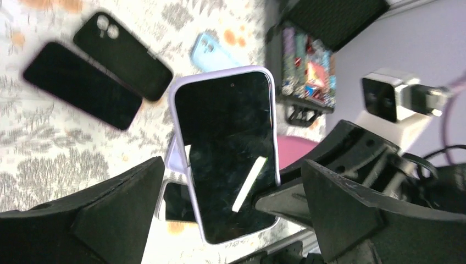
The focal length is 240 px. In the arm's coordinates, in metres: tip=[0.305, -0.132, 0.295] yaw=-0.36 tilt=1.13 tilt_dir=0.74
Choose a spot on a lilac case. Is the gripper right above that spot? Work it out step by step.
Lilac case: at (211, 75)
Where the gripper would land: (196, 161)
Offset right in the image ≈ -0.006 m, after correcting for the viewing angle (in raw pixels, the point is right of the landing spot)
Offset up in the image ≈ 0.059 m
Image right, in the arm's axes = (cos(yaw), sin(yaw)) = (cos(-0.36), sin(-0.36)) = (0.936, -0.352)
Image up, in the arm's axes = (-sin(yaw), cos(yaw)) = (0.352, 0.936)
Move = offset right × image right + offset up × image up = -0.006 × (0.936, -0.352) + 0.059 × (0.352, 0.936) = (0.015, 0.057) m
Goal = tip + move = (0.305, -0.132) + (0.015, 0.057) = (0.320, -0.075) m
Distance to move = √(0.015² + 0.057²) = 0.059 m
Lined up (within 0.02 m)? 0.059 ≥ 0.02, so no
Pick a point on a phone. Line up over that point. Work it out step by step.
Phone: at (64, 75)
Where the gripper would land: (196, 161)
Offset right in the image ≈ -0.049 m
Offset up in the image ≈ 0.111 m
Image right, in the arm's axes = (cos(yaw), sin(yaw)) = (cos(-0.36), sin(-0.36)) = (0.936, -0.352)
Image up, in the arm's axes = (-sin(yaw), cos(yaw)) = (0.352, 0.936)
Move = offset right × image right + offset up × image up = -0.049 × (0.936, -0.352) + 0.111 × (0.352, 0.936) = (-0.007, 0.121) m
Goal = tip + move = (0.305, -0.132) + (-0.007, 0.121) = (0.298, -0.011) m
Distance to move = √((-0.007)² + 0.121²) = 0.121 m
Lined up to begin with (within 0.02 m)? 0.121 ≥ 0.02, so no
